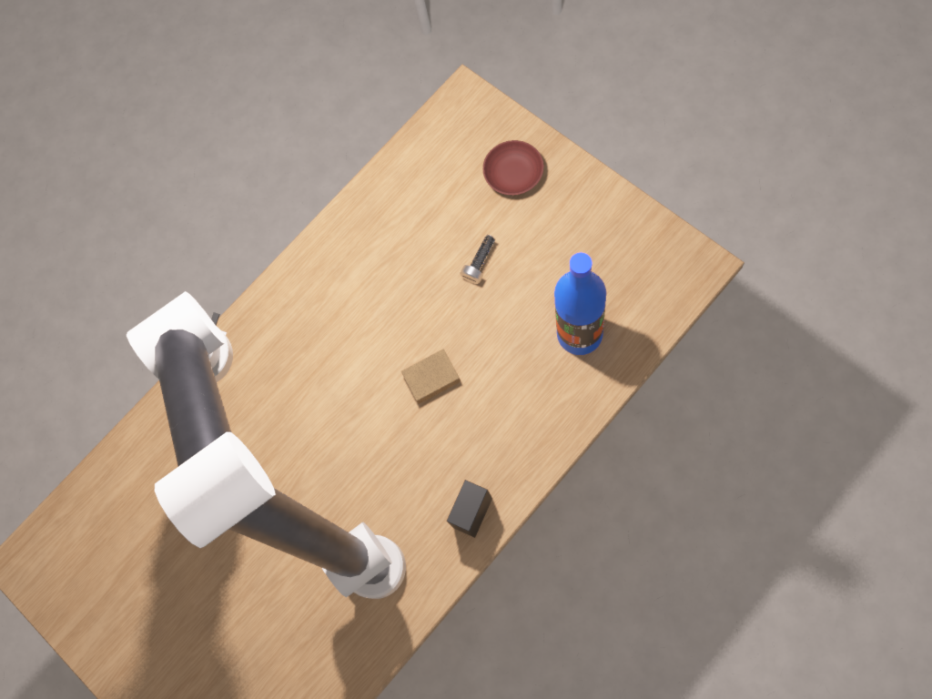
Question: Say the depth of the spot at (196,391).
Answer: In camera coordinates, the spot at (196,391) has a depth of 3.1 feet.

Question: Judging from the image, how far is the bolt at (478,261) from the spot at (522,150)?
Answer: The spot at (522,150) lies at a distance from the bolt at (478,261) of about 0.7 feet.

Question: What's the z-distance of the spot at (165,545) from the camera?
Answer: The spot at (165,545) lies at roughly 5.0 feet from the camera.

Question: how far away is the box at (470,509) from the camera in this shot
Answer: Along the camera's viewing axis, the box at (470,509) is 4.6 feet out.

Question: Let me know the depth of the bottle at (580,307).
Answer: The range from the camera to the bottle at (580,307) is 4.4 feet.

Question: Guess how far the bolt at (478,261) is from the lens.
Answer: The bolt at (478,261) sits 5.2 feet from the camera.

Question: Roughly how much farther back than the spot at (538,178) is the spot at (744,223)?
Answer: How much farther the spot at (744,223) is than the spot at (538,178) from the camera: 2.7 feet.

